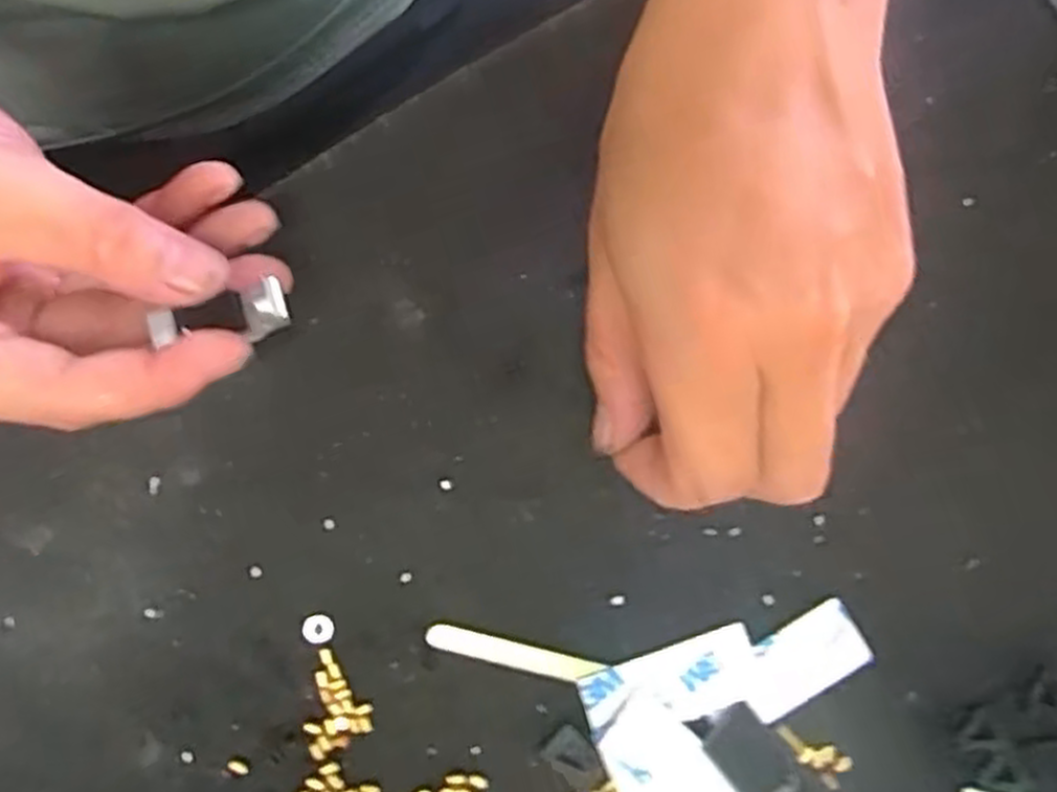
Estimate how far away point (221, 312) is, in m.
0.230
